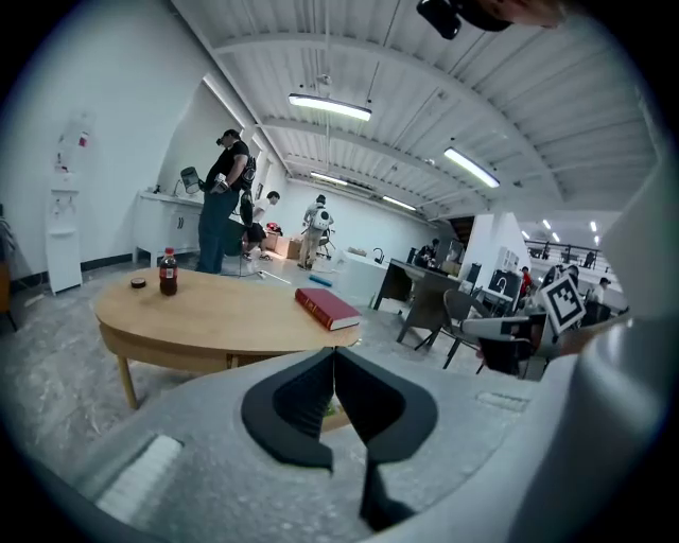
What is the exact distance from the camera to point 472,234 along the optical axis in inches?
143.34

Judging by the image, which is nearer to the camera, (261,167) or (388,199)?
(261,167)

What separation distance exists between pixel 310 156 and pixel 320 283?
12.659ft

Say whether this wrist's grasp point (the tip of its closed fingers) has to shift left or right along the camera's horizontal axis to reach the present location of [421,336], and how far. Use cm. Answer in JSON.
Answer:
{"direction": "right", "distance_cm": 102.0}

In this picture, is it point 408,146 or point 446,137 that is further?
point 408,146

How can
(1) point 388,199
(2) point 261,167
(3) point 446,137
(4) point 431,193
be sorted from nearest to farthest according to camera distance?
(3) point 446,137 < (2) point 261,167 < (4) point 431,193 < (1) point 388,199

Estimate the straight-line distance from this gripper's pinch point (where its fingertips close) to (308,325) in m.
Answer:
0.492

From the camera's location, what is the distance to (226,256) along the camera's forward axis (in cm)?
252.1

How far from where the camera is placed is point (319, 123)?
8.256 ft

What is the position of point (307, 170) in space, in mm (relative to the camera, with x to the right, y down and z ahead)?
(-951, -3274, 4738)

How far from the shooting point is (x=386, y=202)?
16.499 ft

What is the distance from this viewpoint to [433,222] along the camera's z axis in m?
5.107

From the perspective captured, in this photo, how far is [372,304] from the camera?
229.3 cm

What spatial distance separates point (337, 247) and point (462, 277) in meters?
3.860

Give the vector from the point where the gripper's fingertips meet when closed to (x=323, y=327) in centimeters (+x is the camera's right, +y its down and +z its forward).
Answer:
(-5.7, 16.3, 46.8)

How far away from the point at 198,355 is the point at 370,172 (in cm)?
512.2

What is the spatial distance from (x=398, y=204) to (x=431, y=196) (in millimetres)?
1075

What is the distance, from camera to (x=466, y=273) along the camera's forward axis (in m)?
3.640

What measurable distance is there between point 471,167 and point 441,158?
31.32 inches

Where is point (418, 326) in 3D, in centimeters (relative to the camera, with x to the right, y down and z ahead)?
(82.1, 56.6, 144.6)

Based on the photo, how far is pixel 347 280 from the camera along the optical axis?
249.6cm

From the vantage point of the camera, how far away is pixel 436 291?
136.5 centimetres

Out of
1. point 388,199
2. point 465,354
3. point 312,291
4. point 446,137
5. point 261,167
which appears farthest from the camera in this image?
point 388,199

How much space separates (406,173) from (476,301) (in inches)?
144.71

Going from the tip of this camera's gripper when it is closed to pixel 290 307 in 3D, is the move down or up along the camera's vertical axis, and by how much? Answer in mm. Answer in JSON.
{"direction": "down", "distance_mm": 105}

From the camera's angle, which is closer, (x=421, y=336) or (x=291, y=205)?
(x=421, y=336)

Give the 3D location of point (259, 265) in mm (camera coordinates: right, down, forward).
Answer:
(-1350, -68, 2666)
